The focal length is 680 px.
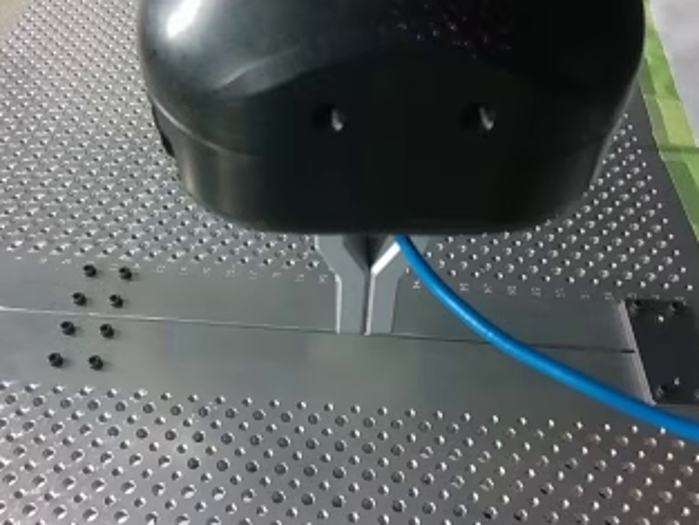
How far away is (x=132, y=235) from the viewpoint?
0.597 meters

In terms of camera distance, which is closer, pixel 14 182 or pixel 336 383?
pixel 336 383

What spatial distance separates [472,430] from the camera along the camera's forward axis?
489 mm

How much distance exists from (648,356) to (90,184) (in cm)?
51.0

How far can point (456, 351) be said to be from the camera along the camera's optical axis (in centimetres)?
53.3

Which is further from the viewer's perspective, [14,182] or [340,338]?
[14,182]

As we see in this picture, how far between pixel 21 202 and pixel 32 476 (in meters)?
0.280

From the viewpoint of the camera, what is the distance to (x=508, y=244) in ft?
2.024

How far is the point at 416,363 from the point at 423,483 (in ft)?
0.313

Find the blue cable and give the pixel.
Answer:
(550, 369)

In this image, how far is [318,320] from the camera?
0.546 meters

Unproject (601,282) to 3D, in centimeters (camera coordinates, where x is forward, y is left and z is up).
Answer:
(59.2, -21.5, -1.7)

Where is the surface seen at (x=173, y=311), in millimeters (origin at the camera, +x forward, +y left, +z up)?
(543, 143, -40)

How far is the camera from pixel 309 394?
49.9cm

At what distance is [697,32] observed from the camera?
89.5 cm

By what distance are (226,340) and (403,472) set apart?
16.9 cm

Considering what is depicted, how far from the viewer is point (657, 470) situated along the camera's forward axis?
47.8cm

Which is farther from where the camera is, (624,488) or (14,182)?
(14,182)
